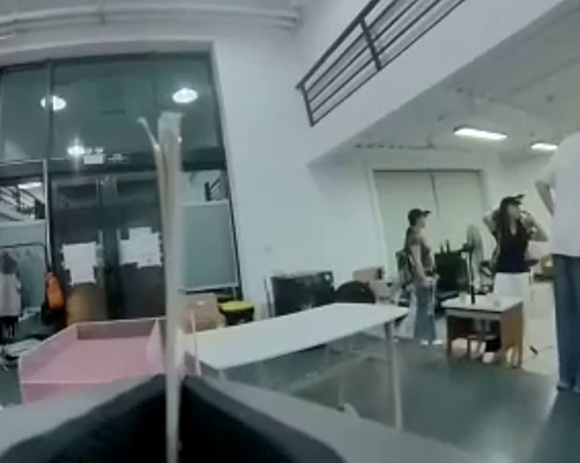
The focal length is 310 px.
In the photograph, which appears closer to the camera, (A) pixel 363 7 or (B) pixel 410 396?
(B) pixel 410 396

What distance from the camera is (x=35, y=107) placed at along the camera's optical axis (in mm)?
3067

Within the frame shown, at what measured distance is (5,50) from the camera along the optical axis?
2.636 meters

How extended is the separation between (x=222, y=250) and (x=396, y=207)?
2886 mm

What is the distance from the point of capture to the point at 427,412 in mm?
1948

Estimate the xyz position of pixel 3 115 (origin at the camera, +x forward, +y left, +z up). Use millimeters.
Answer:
(2843, 3789, 1668)

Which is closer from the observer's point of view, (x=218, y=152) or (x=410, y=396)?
(x=410, y=396)

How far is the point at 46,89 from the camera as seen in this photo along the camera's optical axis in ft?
10.323

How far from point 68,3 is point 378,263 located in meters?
5.847

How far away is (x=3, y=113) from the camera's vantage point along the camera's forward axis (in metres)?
2.841

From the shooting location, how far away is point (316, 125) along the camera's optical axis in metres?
4.167

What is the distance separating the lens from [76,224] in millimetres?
3218

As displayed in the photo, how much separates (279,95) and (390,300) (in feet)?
10.523

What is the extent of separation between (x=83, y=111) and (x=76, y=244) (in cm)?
188.6

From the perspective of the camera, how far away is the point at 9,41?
2.664 meters

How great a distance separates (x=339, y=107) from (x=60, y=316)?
4.267 m

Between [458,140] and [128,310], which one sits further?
[458,140]

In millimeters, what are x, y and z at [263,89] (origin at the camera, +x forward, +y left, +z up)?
(4323, 304, 2075)

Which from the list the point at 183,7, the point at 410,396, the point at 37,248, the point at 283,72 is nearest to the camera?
the point at 410,396

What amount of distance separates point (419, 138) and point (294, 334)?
423.8 centimetres

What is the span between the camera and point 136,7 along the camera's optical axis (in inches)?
126.07

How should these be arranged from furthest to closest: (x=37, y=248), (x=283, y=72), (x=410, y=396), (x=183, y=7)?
(x=283, y=72) → (x=183, y=7) → (x=37, y=248) → (x=410, y=396)

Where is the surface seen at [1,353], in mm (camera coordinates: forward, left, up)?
(2382, 3201, -1501)
